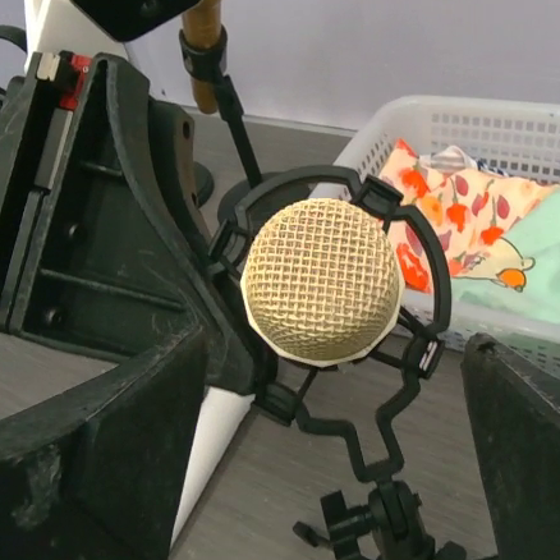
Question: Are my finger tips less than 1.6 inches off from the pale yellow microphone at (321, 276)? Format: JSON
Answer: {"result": true}

